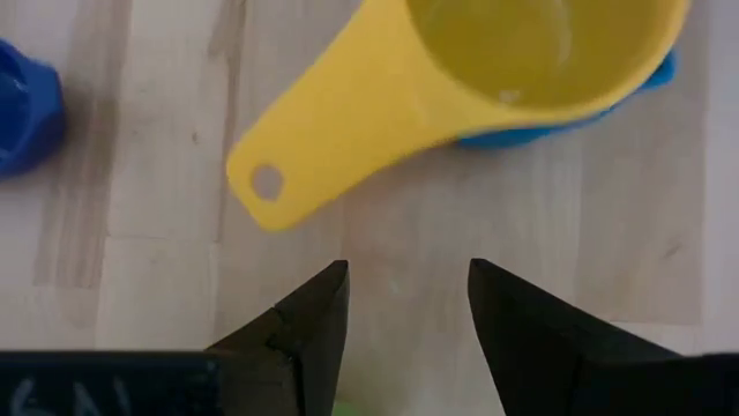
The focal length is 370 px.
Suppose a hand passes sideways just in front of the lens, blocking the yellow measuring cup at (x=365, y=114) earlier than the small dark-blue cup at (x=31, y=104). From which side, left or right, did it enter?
right

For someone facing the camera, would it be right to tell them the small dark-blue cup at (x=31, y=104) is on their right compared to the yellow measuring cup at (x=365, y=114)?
yes

